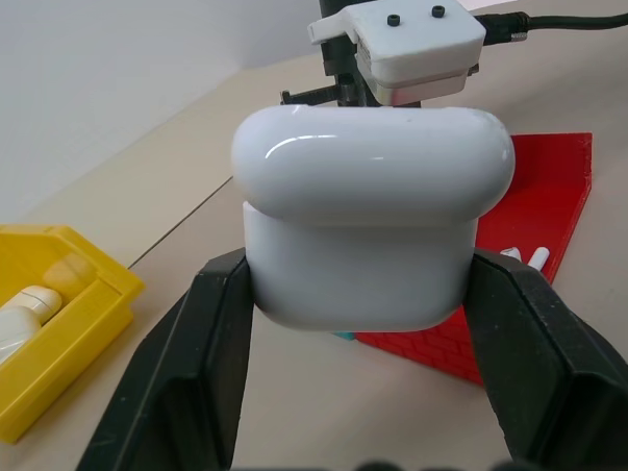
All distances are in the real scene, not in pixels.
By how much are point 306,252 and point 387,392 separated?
109 millimetres

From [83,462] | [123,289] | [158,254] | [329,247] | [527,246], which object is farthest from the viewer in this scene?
[158,254]

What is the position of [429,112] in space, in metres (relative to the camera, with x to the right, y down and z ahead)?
(0.020, -0.022, 0.072)

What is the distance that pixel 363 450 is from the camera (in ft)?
0.497

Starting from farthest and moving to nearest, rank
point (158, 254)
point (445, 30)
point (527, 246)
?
point (158, 254) → point (527, 246) → point (445, 30)

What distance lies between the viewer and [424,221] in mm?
73

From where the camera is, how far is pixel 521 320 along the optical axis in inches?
2.71

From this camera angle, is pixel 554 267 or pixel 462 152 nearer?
pixel 462 152

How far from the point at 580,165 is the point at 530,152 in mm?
26

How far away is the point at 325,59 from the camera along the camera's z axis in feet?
0.748

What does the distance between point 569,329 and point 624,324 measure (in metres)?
0.122

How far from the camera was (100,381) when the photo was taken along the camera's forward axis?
0.790 feet

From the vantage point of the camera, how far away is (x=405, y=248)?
0.084 meters

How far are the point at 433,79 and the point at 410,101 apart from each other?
0.041ft

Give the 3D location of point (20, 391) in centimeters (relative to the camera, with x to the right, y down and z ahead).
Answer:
(-15.5, 8.2, 21.3)

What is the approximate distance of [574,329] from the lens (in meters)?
0.064

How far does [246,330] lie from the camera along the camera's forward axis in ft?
0.297

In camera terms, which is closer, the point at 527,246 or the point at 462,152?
the point at 462,152

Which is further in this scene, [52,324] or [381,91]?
[52,324]

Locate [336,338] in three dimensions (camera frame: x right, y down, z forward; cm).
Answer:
(1.1, 5.1, 20.3)

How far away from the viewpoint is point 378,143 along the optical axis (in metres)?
0.068

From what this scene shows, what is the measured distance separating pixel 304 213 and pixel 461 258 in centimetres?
3.7
